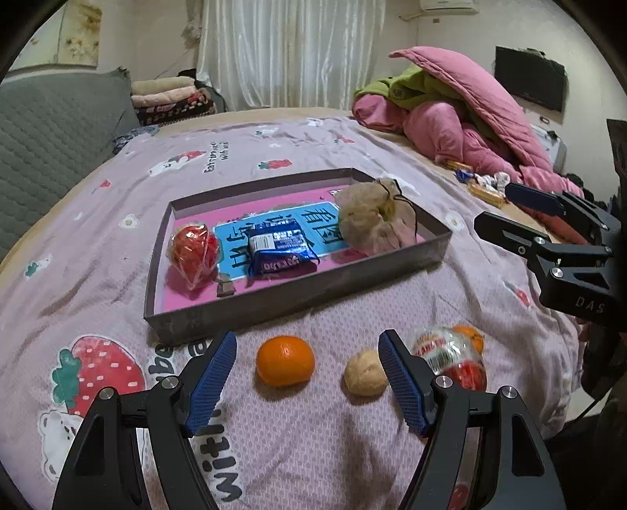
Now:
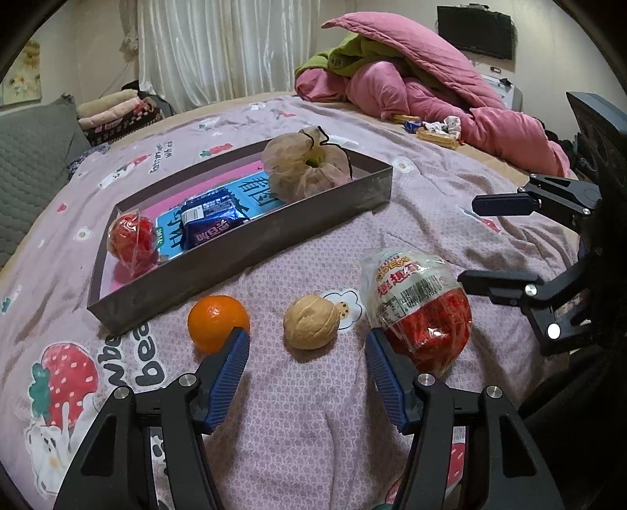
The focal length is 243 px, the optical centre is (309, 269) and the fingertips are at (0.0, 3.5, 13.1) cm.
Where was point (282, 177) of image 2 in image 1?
[354, 225]
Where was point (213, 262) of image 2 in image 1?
[281, 299]
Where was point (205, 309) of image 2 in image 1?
[277, 348]
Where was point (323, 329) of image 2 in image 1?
[382, 383]
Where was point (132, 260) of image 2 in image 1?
[195, 275]
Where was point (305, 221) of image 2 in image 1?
[371, 274]
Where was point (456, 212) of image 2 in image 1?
[498, 284]
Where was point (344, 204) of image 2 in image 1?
[405, 262]
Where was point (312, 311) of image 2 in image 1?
[376, 366]
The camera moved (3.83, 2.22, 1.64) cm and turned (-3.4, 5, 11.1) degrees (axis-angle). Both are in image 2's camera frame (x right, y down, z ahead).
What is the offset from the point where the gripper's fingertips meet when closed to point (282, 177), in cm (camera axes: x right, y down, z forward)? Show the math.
Match in image 1: (354, 225)
Lens distortion: too large to triangulate
Estimated depth: about 20.4 cm
Right of the camera: about -2.4 cm
Down from the camera: about -8.1 cm
From the fingertips = (right, down, depth) - fingertips = (-2.4, -8.1, 20.4) - (0.0, 3.5, 13.1) = (-2.4, -11.6, 7.3) cm
Between the fingers? no
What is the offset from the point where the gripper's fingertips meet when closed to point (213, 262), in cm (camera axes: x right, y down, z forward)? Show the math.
Match in image 1: (281, 299)
Lens distortion: too large to triangulate
Estimated depth: about 16.6 cm
Right of the camera: about -7.0 cm
Down from the camera: about -0.5 cm
From the fingertips = (right, down, depth) - fingertips = (-7.0, -0.5, 16.6) - (0.0, 3.5, 13.1) = (-7.0, -4.0, 3.5) cm
Between the fingers? no
